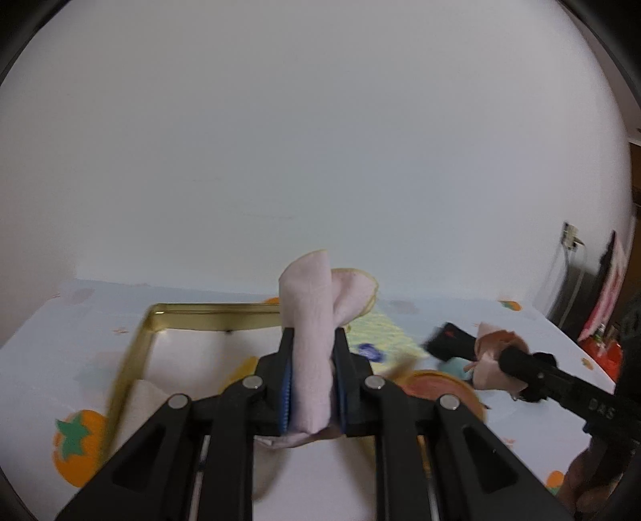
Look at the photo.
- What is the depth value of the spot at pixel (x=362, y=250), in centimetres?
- The camera is 39.9 cm from the spot at pixel (x=362, y=250).
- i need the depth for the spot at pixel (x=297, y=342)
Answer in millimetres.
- The depth is 94 mm.
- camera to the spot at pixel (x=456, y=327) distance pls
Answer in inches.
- Roughly 13.8 in.
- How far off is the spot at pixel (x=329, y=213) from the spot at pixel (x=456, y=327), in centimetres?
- roughly 27.7 cm
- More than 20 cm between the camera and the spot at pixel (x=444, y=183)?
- yes
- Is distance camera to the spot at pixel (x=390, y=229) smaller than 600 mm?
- yes
